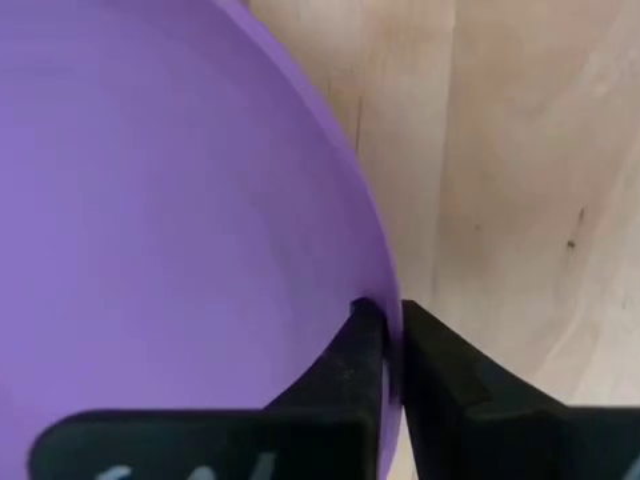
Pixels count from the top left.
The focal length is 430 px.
[INFO] the purple plate @ (128, 228) to the spot at (627, 32) straight line: 13 centimetres.
[INFO] the purple plate @ (128, 228) distance to camera: 12 centimetres.
[INFO] the spot at (499, 239) vs the spot at (468, 360) nearer camera: The spot at (468, 360).
